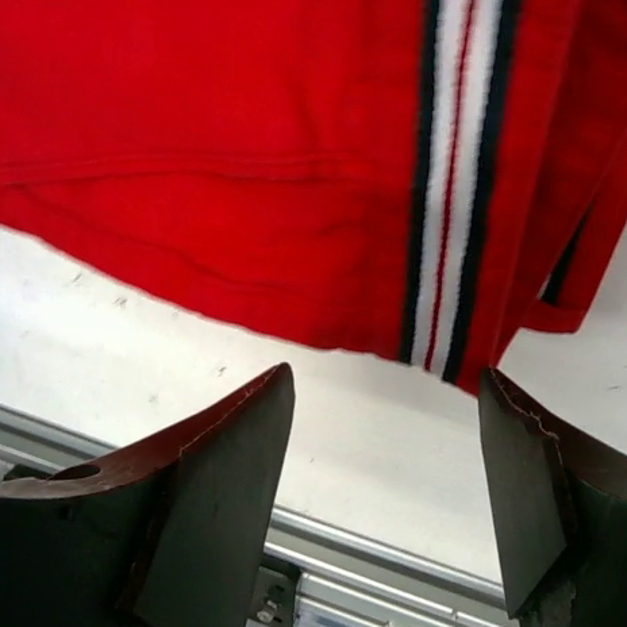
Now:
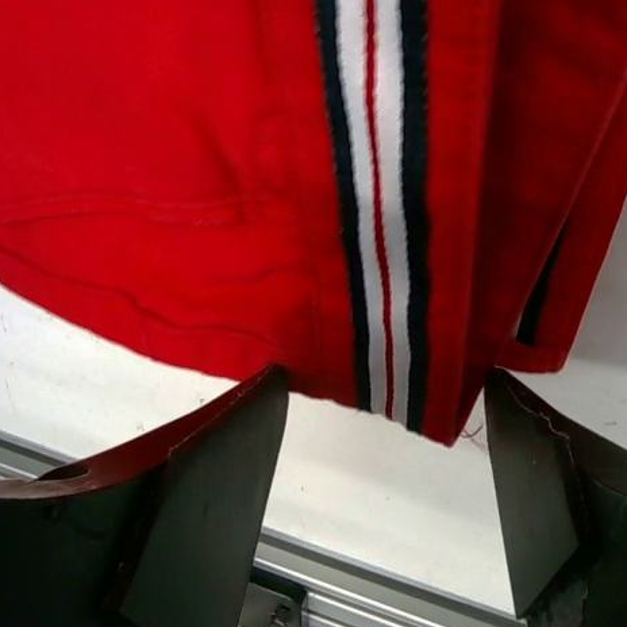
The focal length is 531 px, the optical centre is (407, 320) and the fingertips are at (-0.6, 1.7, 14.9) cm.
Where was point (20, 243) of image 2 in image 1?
[77, 202]
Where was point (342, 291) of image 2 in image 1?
[401, 245]
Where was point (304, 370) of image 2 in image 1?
[350, 326]
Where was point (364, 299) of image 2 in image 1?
[420, 252]
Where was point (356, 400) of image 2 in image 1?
[397, 353]
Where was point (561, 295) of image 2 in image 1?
[584, 260]
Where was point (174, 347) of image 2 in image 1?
[226, 303]
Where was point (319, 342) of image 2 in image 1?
[370, 296]
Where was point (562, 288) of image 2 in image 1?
[586, 253]
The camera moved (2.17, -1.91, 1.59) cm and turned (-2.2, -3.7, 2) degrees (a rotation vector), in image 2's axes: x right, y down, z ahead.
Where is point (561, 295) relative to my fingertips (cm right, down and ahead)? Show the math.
Match in image 1: (584, 260)
Lens distortion: small
Corrected for the turn = (584, 260) rotated by (2.2, 3.7, -2) degrees = (621, 231)
Disparity in y = 231 - 295 = -64 px
Pixels from centre = 231 - 320 = -89 px
Depth = (focal length * move down - pixels from centre * move ahead) / disparity = (531 * (-1.91) - (-89) * 1.59) / (-64) = (-1014.21 - (-141.51)) / (-64) = -872.7 / (-64) = 13.6 cm
Right of the camera = (x - centre x) * depth / focal length = (561 - 407) * 13.6 / 531 = 3.9 cm
Down from the camera = (y - centre y) * depth / focal length = (295 - 320) * 13.6 / 531 = -0.6 cm
From the fingertips = (right, down, depth) - fingertips = (3.9, -0.6, 13.6) - (-0.6, 1.7, 14.9) = (4.5, -2.3, -1.3) cm
Between the fingers? no
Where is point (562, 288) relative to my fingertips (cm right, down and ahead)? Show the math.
Match in image 1: (586, 253)
Lens distortion: small
Corrected for the turn = (586, 253) rotated by (2.2, 3.7, -2) degrees = (623, 223)
Disparity in y = 223 - 288 = -65 px
Pixels from centre = 223 - 320 = -97 px
Depth = (focal length * move down - pixels from centre * move ahead) / disparity = (531 * (-1.91) - (-97) * 1.59) / (-65) = (-1014.21 - (-154.23)) / (-65) = -859.98 / (-65) = 13.2 cm
Right of the camera = (x - centre x) * depth / focal length = (562 - 407) * 13.2 / 531 = 3.9 cm
Down from the camera = (y - centre y) * depth / focal length = (288 - 320) * 13.2 / 531 = -0.8 cm
From the fingertips = (right, down, depth) - fingertips = (3.9, -0.8, 13.2) - (-0.6, 1.7, 14.9) = (4.5, -2.5, -1.7) cm
Between the fingers? no
